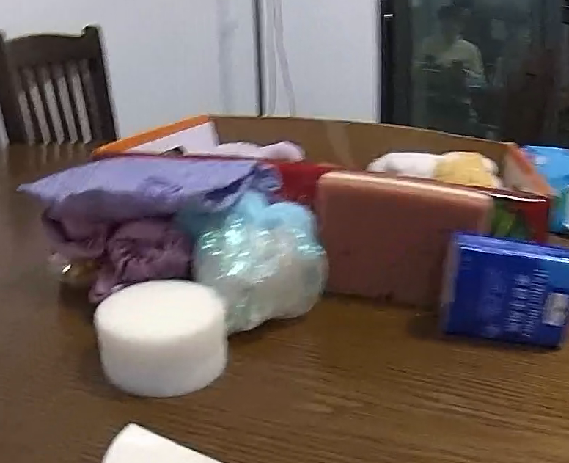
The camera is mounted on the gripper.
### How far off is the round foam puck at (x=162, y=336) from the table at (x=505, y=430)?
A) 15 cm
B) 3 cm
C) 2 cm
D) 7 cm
A)

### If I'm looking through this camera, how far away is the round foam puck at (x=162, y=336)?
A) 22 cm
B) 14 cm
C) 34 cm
A)

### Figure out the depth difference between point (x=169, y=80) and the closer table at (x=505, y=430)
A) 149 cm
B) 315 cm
A)

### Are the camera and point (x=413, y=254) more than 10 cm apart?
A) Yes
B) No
A)

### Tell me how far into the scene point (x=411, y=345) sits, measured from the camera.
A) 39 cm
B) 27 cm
B)

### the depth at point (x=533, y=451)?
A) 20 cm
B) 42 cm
A)

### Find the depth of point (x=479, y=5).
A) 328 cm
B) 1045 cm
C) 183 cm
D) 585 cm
C)

